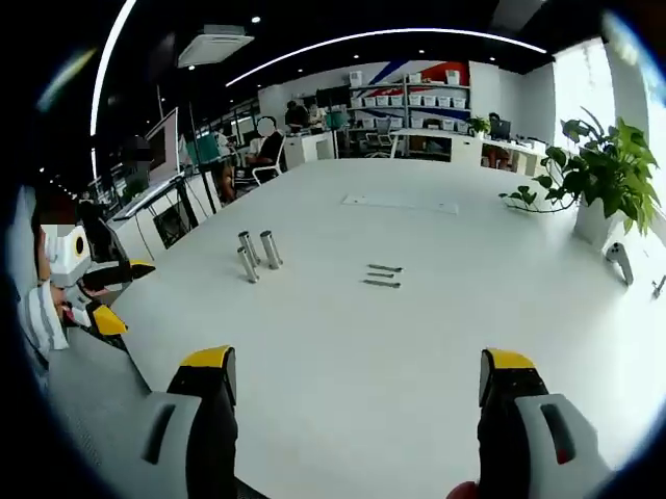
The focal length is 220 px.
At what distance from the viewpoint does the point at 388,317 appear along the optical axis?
244mm

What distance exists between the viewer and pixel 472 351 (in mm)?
191

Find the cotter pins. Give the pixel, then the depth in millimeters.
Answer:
[380, 276], 303 millimeters

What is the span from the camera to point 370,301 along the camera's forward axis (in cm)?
26.5

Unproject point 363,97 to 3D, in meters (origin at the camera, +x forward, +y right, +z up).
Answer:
(4.283, 0.411, 3.763)

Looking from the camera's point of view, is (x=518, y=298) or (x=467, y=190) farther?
(x=467, y=190)

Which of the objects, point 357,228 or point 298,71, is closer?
point 357,228

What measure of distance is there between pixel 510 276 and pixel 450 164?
708 mm

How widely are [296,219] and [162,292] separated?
1.046 ft

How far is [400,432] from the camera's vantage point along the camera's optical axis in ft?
0.452

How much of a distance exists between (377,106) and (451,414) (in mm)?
5541

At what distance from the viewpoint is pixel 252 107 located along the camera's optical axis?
15.370 ft

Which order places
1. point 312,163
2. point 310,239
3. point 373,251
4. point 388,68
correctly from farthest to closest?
point 388,68 → point 312,163 → point 310,239 → point 373,251

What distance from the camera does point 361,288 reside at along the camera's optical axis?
285 mm

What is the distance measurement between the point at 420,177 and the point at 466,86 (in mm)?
4827

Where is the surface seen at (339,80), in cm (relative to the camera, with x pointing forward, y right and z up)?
(421.8, -16.6, 432.3)

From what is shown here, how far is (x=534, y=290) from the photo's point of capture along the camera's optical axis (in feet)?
0.786

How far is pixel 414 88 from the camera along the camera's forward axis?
3.743m

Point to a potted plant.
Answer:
(605, 173)
